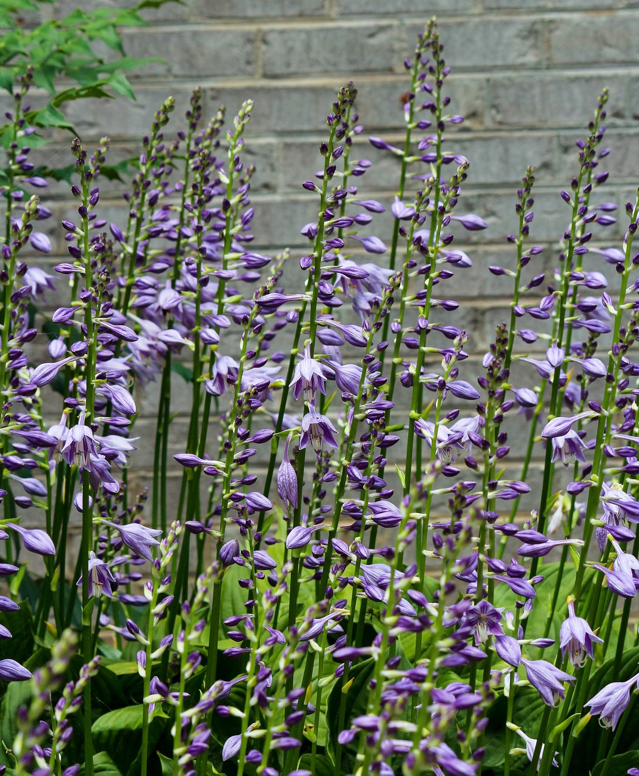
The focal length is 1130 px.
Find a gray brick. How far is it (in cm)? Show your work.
Position in the image: (330, 49)
Edges: (262, 52), (393, 46)
Apparent size = sqrt((393 - 262)^2 + (52 - 46)^2) = 131 px
True size: about 18.5 cm
Depth = focal length * true size / apparent size = 1130 * 18.5 / 131 = 159.6 cm
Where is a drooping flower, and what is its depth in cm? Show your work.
Position in the image: (287, 479)
Edges: (289, 434), (290, 507)
Apparent size = sqrt((290 - 289)^2 + (507 - 434)^2) = 73 px
True size: about 5.0 cm
Depth = focal length * true size / apparent size = 1130 * 5.0 / 73 = 77.4 cm
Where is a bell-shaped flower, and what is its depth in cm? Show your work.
Position in the image: (137, 537)
Edges: (101, 520), (156, 545)
Apparent size = sqrt((156 - 101)^2 + (545 - 520)^2) = 60 px
True size: about 4.3 cm
Depth = focal length * true size / apparent size = 1130 * 4.3 / 60 = 81.0 cm
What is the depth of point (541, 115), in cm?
159.9
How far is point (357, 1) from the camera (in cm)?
156.4
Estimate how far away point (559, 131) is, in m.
1.60
